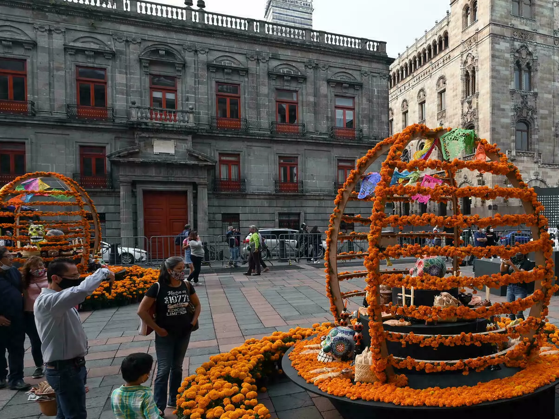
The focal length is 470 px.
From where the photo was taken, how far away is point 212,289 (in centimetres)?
1446

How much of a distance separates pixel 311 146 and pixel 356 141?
9.13ft

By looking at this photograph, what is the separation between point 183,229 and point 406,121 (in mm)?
27222

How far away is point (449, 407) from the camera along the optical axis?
360 centimetres

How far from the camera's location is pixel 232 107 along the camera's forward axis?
90.0 ft

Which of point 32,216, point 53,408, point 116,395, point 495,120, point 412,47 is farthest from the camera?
point 412,47

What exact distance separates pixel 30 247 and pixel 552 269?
11.6 metres

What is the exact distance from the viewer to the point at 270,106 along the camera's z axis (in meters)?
27.6

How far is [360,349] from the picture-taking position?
4.89 m

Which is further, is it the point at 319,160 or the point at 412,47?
the point at 412,47

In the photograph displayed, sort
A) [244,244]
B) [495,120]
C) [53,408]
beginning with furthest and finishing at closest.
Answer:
[495,120] → [244,244] → [53,408]

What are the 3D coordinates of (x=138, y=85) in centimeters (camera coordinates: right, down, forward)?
(-670, -616, 2642)

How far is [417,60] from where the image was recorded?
140ft

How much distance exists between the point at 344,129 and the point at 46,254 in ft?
63.5

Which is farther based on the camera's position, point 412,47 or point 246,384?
point 412,47

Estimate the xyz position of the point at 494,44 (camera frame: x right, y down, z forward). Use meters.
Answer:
(14.96, -11.46, 31.22)

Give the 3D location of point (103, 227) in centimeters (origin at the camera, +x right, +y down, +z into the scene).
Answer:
(-820, 100, 2521)

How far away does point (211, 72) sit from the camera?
1072 inches

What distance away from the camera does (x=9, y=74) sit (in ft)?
84.7

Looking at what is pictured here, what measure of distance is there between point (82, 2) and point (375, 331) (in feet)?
88.3

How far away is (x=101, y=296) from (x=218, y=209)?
15017 mm

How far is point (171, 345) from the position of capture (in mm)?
5508
